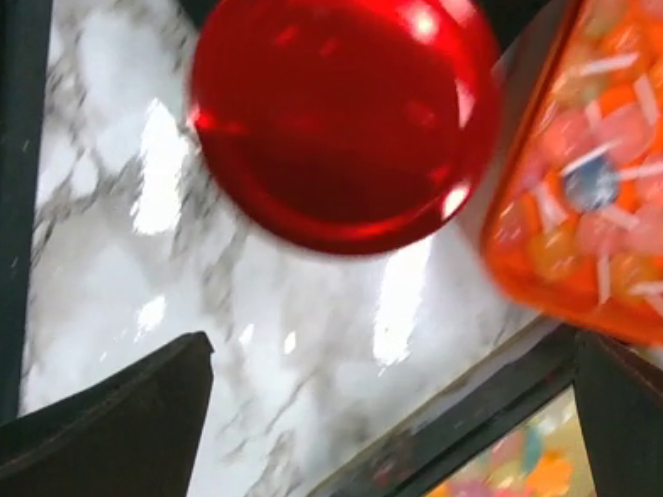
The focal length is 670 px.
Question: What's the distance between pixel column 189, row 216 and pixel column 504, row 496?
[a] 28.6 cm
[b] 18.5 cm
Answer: b

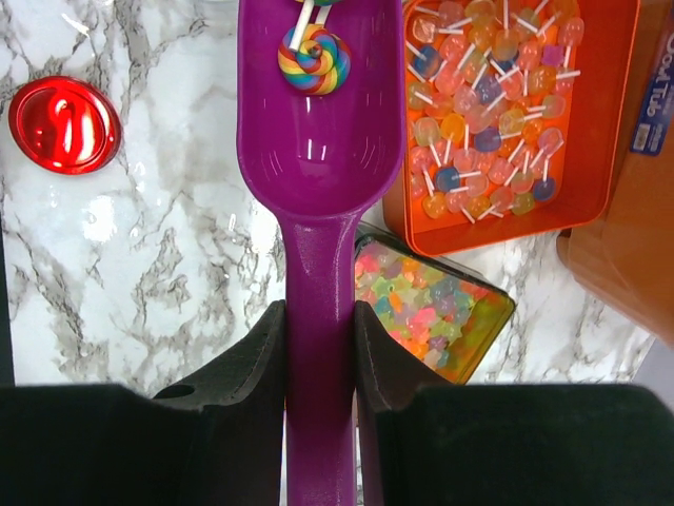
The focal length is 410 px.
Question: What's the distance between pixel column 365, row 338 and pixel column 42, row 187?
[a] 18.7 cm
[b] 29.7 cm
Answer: b

